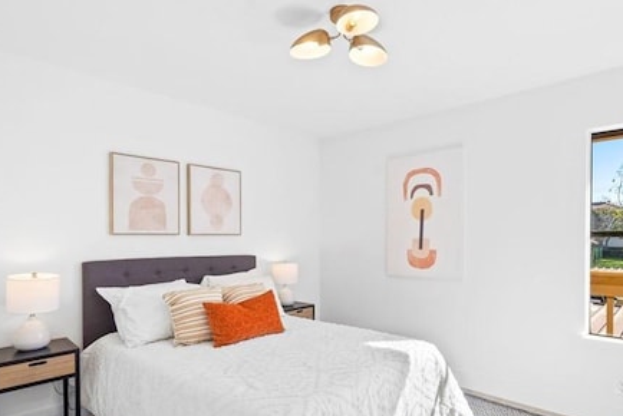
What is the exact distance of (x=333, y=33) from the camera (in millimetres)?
2353

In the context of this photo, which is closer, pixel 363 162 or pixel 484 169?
pixel 484 169

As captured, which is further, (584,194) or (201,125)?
(201,125)

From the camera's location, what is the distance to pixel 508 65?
2666 millimetres

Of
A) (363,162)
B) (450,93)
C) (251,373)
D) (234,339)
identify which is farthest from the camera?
(363,162)

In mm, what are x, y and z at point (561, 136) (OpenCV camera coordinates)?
(1859, -521, 2884)

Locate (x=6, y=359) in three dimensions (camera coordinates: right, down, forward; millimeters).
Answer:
(-1703, 857, 2307)

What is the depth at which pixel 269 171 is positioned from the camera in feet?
13.7

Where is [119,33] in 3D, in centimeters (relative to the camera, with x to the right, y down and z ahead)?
(-109, -99, 244)

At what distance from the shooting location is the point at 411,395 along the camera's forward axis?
2070mm

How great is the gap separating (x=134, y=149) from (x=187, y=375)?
6.35 feet

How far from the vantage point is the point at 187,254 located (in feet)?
11.5

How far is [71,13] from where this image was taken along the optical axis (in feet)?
7.37

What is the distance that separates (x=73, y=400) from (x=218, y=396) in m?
1.72

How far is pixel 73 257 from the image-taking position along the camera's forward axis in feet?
9.52

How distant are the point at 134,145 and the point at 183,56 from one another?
0.91 meters

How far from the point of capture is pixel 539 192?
2.97m

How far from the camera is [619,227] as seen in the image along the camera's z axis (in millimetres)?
2780

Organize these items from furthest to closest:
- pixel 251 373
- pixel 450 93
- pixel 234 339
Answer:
pixel 450 93
pixel 234 339
pixel 251 373

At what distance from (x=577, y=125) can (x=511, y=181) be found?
1.93 ft

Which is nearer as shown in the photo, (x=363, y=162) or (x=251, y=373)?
(x=251, y=373)

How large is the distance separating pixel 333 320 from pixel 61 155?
9.70ft

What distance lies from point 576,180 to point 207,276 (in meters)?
2.98
